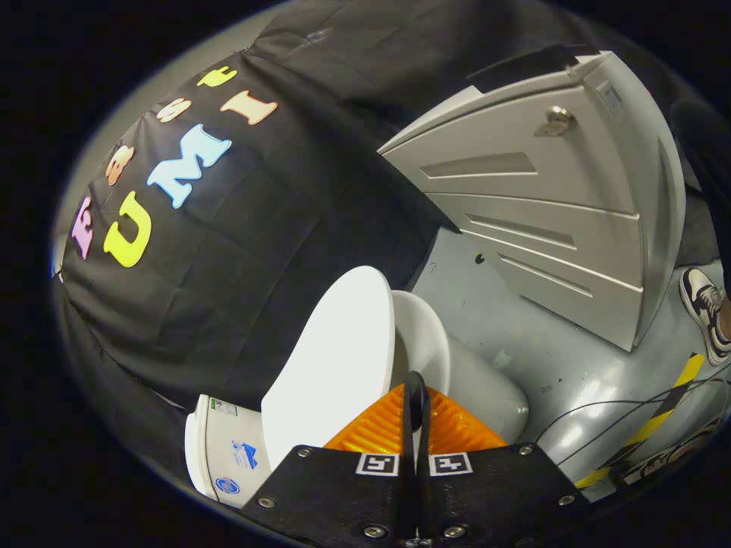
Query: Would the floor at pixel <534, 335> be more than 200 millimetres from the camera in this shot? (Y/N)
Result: Y
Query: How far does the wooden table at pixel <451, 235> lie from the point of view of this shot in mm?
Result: I don't see the wooden table anywhere in the frame.
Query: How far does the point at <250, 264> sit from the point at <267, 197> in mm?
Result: 303 millimetres
